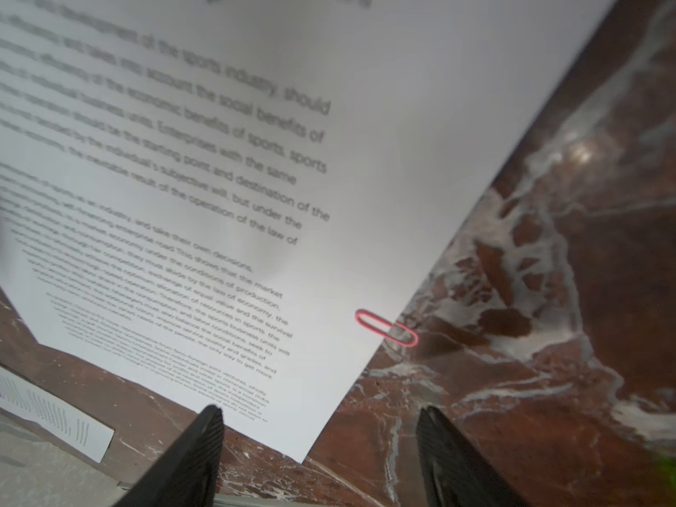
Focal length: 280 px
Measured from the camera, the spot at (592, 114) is 5.7 cm away.
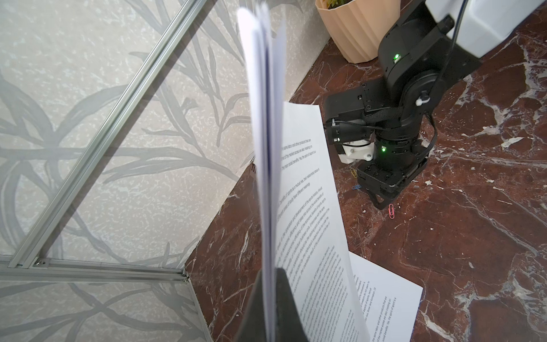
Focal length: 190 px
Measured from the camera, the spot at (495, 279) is 28.1 cm away.
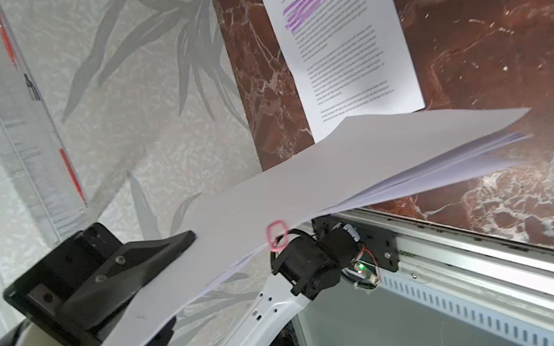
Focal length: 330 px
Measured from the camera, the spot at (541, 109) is 29.2 cm away.
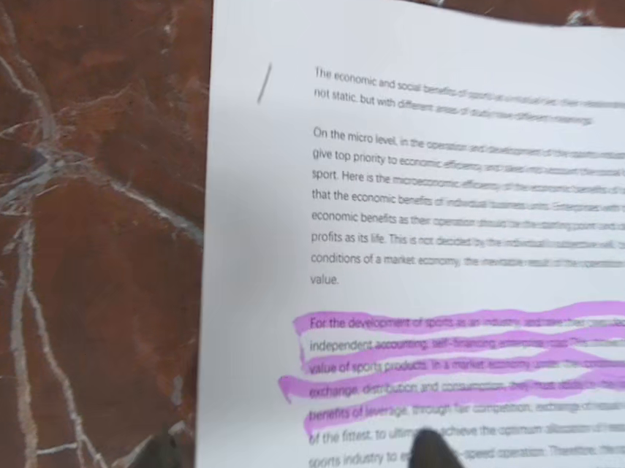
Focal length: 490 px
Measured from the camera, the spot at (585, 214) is 18.7 cm away.
